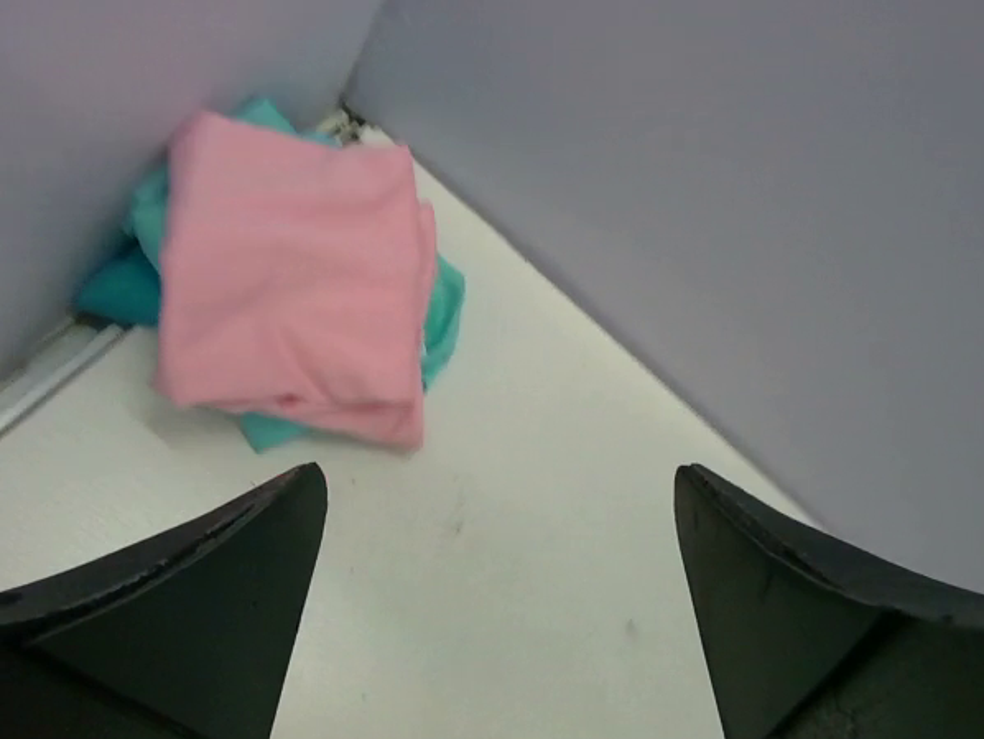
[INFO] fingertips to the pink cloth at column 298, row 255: 32.3 centimeters.
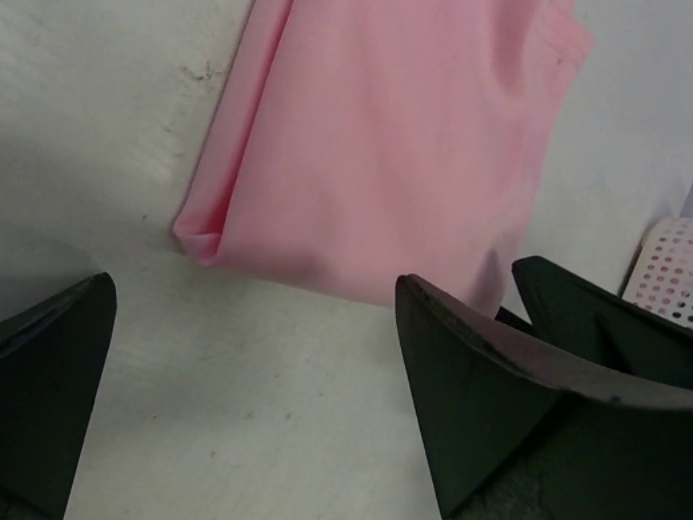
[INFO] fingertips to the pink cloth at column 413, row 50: 10.5 centimeters.
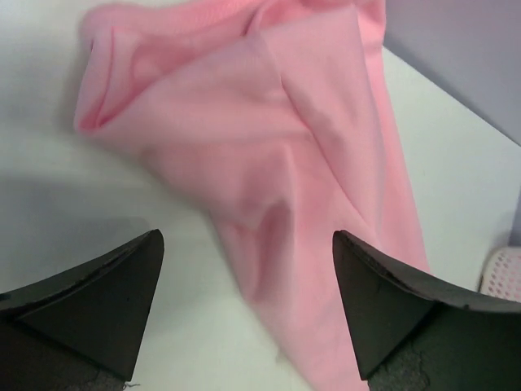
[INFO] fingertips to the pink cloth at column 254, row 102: 6.8 centimeters.
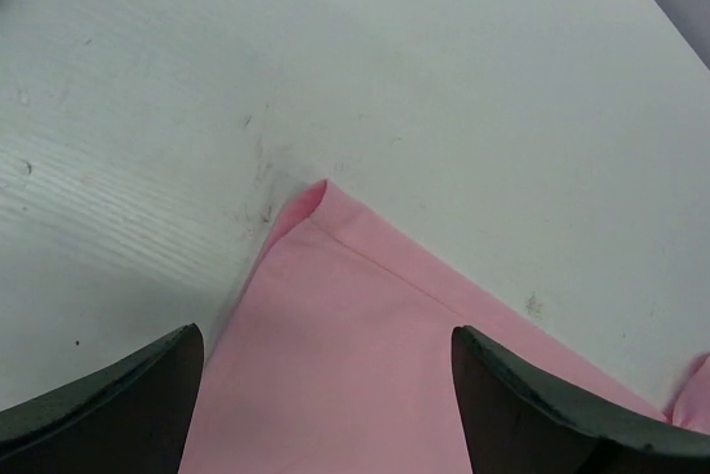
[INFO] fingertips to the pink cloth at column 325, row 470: 13.8 centimeters.
